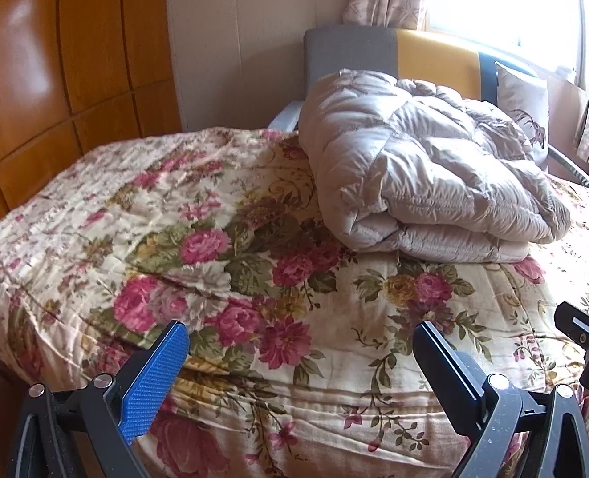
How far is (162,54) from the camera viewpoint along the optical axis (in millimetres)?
1047

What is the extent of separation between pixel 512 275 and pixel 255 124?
1372mm

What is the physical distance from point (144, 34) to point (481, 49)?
1.53 m

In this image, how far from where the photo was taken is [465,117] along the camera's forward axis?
0.803 feet

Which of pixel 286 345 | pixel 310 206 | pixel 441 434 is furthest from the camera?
pixel 310 206

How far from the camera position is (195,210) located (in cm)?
32.1

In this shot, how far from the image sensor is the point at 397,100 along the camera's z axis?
0.816 feet

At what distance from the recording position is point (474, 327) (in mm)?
162

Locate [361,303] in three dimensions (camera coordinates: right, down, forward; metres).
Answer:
(0.047, 0.045, 0.188)

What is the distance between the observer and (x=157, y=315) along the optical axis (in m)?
0.18

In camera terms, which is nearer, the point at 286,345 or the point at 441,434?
the point at 441,434

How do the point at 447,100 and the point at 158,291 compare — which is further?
the point at 447,100

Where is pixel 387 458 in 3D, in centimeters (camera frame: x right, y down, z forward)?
(4.7, 11.3, 10.3)

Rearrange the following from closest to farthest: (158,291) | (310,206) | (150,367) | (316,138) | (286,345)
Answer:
(150,367) → (286,345) → (158,291) → (316,138) → (310,206)

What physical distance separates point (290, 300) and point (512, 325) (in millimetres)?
177

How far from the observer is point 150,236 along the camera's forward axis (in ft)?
0.92

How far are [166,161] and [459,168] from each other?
48.2 cm

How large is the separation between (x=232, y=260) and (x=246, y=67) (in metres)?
1.27

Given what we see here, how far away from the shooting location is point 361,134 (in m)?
0.20

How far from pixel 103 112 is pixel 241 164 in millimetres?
882

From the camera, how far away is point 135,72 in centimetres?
92.3

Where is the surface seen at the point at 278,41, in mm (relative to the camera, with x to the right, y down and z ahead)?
(-83, -933, 1054)

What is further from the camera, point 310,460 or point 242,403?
point 242,403
